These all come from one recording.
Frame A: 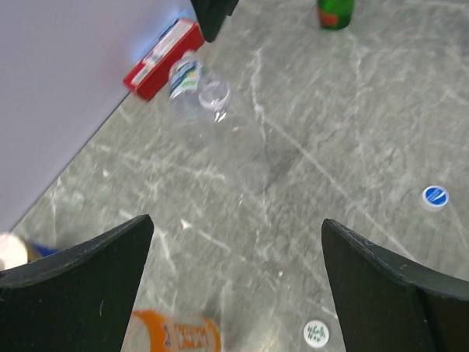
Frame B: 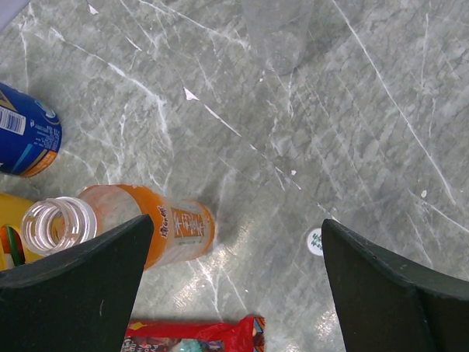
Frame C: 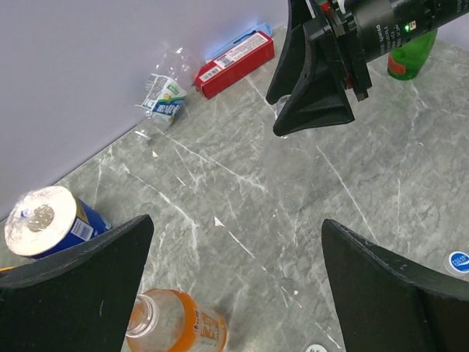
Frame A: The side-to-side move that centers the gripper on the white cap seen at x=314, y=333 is 83mm right.
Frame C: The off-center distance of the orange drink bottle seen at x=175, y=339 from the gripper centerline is 52mm left.
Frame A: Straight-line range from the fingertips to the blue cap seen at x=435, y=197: 338mm.
